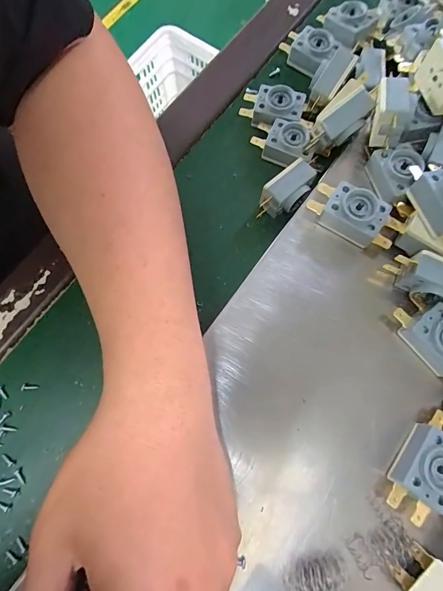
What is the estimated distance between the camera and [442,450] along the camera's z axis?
18.4 cm

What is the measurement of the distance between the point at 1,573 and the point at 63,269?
186mm

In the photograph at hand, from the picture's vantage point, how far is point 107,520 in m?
0.133

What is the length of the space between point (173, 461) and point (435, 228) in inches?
7.47

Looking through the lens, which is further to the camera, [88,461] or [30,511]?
[30,511]

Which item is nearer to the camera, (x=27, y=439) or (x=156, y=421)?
(x=156, y=421)

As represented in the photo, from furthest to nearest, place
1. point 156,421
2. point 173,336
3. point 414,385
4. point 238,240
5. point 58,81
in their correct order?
point 238,240 → point 414,385 → point 58,81 → point 173,336 → point 156,421

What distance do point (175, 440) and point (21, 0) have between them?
232 mm

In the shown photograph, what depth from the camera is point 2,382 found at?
9.03 inches

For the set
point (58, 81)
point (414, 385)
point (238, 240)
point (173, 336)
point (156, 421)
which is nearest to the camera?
point (156, 421)

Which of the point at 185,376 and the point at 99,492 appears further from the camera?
the point at 185,376

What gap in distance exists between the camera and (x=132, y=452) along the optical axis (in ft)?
0.469

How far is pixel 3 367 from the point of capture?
233mm

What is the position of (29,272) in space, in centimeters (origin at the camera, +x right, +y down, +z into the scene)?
(-13.6, -1.7, 24.5)

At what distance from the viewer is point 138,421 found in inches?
5.85

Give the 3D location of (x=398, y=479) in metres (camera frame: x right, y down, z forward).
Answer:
(0.096, 0.099, 0.187)

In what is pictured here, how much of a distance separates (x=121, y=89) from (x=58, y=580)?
25.6cm

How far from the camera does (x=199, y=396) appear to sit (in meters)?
0.176

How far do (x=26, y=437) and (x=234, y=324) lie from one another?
0.151 metres

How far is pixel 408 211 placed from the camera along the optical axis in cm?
22.4

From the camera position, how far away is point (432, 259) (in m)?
0.203

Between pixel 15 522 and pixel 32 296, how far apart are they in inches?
5.51

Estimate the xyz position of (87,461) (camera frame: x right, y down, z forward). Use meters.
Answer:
(-0.057, 0.070, 0.147)
